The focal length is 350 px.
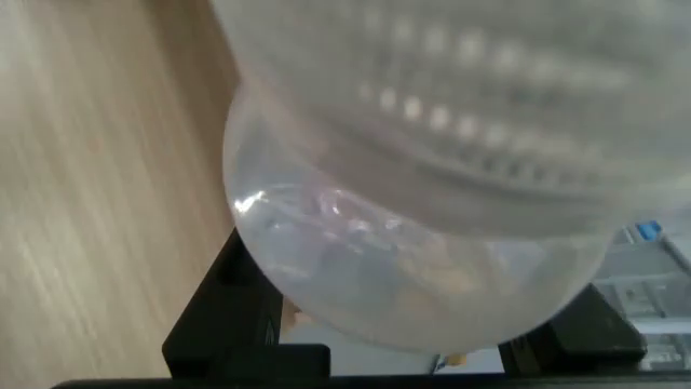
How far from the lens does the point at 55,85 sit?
0.352m

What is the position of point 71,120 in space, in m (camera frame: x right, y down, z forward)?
(-0.277, -0.073, 0.357)

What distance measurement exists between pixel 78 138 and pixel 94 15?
0.510 ft

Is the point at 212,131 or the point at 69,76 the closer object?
the point at 69,76

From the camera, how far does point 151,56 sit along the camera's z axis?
454 mm

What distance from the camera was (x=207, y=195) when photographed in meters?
0.479

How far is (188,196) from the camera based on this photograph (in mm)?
453

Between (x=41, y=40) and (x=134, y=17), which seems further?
(x=134, y=17)

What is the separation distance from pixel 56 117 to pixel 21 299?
6.80 inches

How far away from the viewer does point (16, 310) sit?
0.292 meters

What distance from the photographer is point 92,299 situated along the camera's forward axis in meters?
0.338

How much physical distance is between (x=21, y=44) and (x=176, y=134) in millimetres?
166

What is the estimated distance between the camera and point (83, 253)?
0.340 meters

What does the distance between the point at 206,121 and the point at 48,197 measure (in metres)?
0.224

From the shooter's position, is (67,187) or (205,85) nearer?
(67,187)

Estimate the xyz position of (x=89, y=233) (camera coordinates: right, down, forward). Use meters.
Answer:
(-0.253, 0.041, 0.347)

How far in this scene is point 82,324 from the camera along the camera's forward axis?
1.075ft
